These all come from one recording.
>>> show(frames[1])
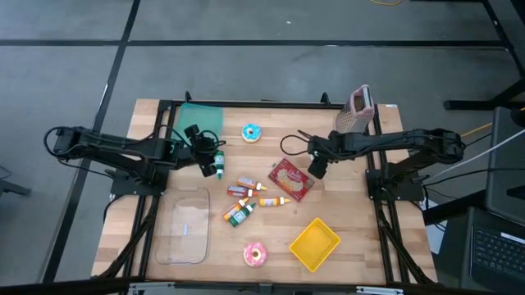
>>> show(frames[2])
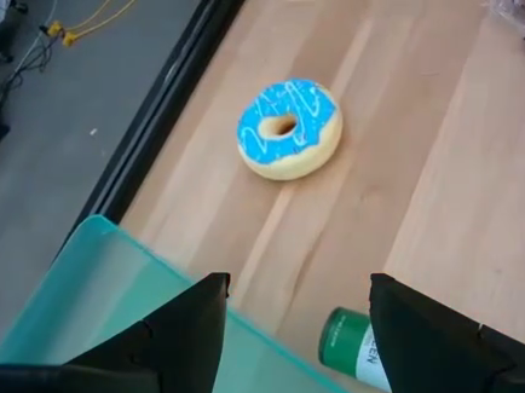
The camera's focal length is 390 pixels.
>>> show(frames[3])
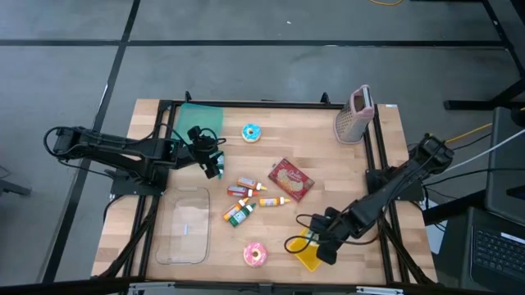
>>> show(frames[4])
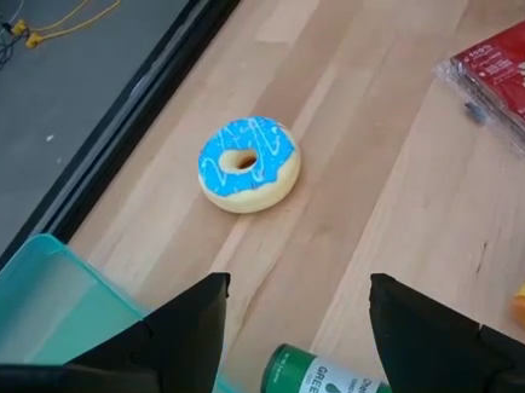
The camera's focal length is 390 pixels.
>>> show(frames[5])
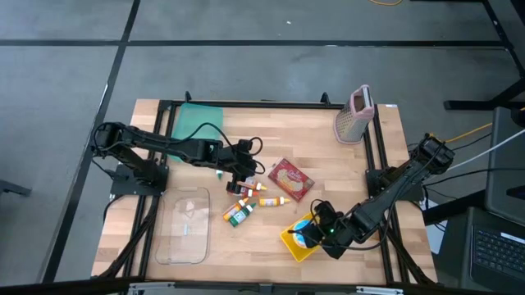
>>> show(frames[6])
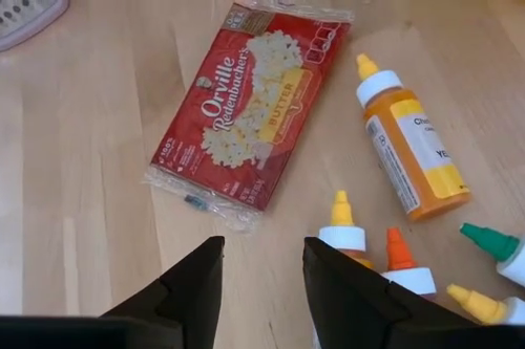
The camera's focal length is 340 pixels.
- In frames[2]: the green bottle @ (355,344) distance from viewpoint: 203 millimetres
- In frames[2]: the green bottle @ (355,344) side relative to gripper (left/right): Right
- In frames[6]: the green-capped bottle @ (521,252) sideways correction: 139 millimetres to the right
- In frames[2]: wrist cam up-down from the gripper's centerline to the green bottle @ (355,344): 75 millimetres down
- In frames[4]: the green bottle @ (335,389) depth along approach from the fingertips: 63 millimetres
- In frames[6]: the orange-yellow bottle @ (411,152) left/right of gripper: Right
